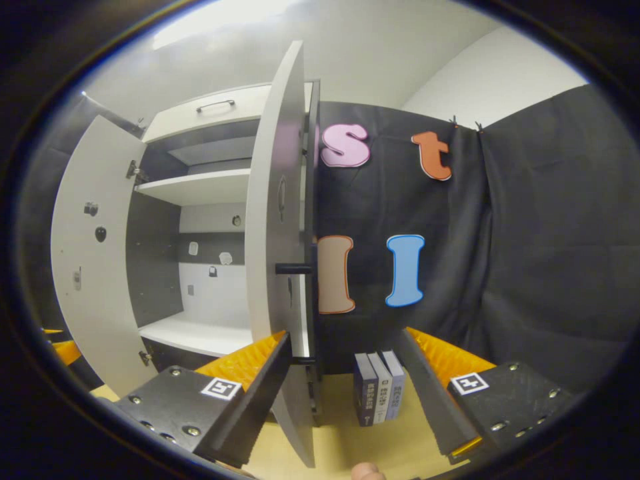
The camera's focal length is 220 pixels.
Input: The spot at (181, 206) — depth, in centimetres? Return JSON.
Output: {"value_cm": 77.3}
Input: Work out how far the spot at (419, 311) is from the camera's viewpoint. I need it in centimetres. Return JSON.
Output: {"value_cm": 77.5}
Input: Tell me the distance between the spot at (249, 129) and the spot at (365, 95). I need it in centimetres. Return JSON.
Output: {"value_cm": 217.6}
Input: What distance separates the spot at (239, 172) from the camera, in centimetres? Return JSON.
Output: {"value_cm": 46.6}
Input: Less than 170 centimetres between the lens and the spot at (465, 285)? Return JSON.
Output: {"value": true}
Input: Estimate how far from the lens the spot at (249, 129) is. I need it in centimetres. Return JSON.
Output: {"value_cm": 50.9}
